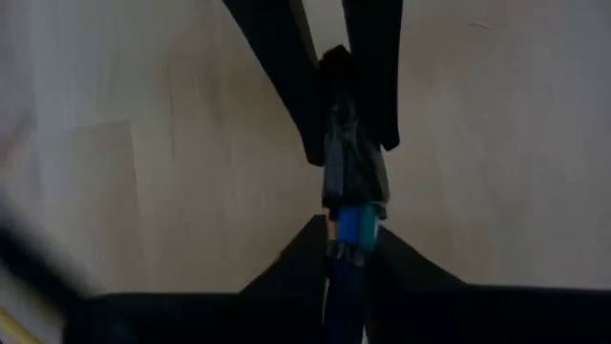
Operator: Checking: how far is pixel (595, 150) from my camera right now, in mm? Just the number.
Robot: 120
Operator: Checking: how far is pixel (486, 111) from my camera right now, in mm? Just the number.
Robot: 126
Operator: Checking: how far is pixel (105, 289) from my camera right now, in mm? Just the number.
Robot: 129
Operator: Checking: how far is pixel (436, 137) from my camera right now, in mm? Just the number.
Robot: 126
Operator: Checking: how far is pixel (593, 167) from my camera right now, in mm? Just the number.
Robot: 119
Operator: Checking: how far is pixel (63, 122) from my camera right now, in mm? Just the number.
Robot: 137
